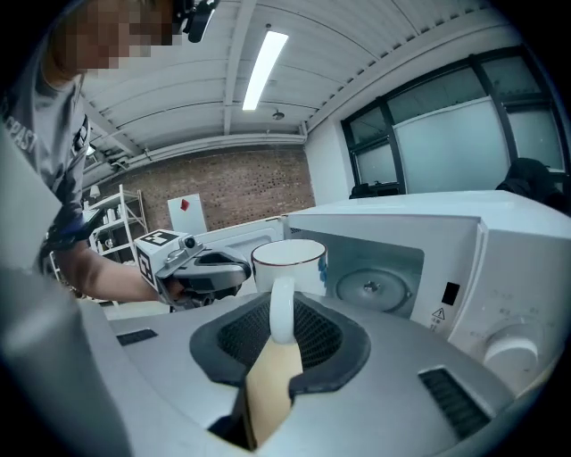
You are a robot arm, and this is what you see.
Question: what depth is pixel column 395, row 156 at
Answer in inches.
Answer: Around 66.9 inches.

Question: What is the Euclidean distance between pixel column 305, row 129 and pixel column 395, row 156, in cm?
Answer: Around 211.3 centimeters.

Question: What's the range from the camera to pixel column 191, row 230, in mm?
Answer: Around 1956 millimeters.

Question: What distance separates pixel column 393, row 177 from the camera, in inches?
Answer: Around 75.6 inches.

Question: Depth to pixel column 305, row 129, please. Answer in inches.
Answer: Around 111.8 inches.

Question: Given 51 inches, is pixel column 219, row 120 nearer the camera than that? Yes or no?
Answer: No.

